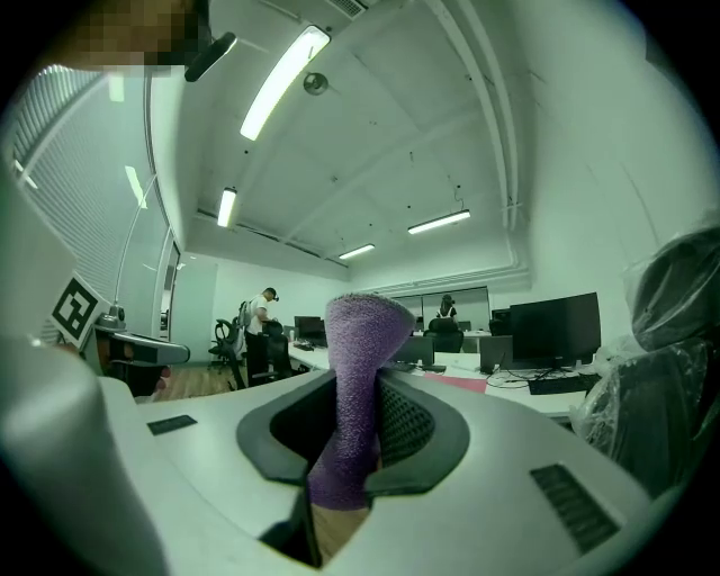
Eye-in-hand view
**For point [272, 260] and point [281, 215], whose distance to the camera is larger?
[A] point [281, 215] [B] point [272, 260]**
[B]

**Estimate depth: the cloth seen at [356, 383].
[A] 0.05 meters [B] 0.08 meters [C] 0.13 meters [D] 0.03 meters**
[B]

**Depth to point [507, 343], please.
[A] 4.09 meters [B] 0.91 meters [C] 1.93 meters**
[B]

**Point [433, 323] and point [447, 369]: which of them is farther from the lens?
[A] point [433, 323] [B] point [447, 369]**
[A]

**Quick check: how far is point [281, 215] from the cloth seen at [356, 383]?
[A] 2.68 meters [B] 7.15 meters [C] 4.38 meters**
[C]

